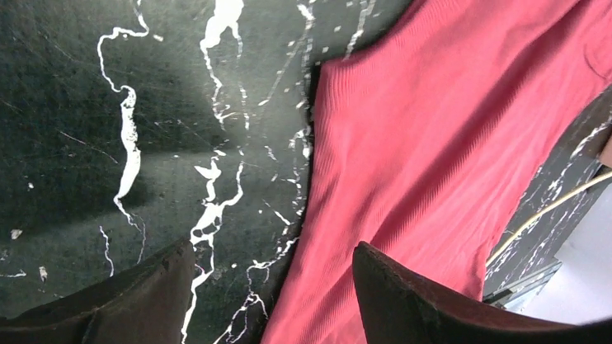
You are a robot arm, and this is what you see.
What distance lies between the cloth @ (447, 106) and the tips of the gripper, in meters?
0.165 meters

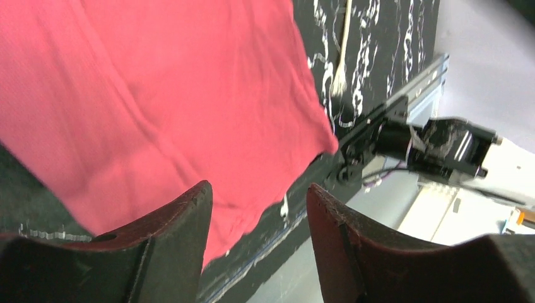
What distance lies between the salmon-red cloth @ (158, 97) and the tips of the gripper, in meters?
0.105 meters

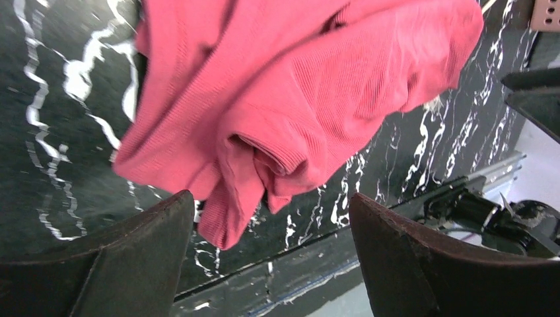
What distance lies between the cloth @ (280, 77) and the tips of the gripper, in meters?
0.085 meters

